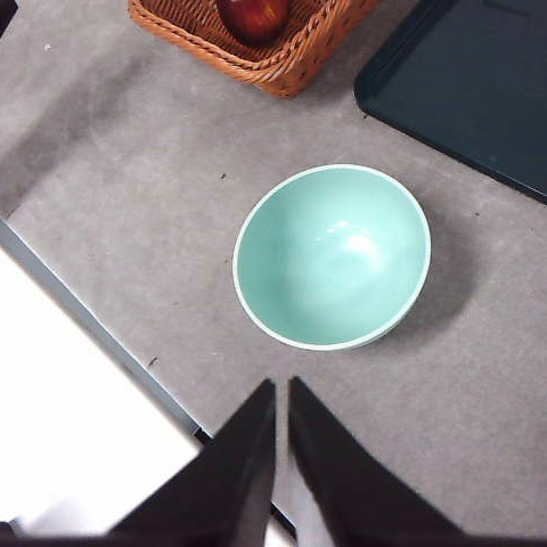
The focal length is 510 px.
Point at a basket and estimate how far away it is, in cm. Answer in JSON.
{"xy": [282, 67], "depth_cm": 36.7}
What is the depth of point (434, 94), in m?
0.385
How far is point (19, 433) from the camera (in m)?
0.389
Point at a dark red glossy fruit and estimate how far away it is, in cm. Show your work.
Pixel: (255, 22)
Edges: (223, 22), (286, 22)
Size in pixels = 286 - 223 = 63 px
Actual size ~ 5.3 cm
Depth = focal length * actual size / size in pixels = 510 * 5.3 / 63 = 42.9 cm
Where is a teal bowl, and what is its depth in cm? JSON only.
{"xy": [332, 256], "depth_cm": 36.1}
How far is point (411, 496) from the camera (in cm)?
7.4
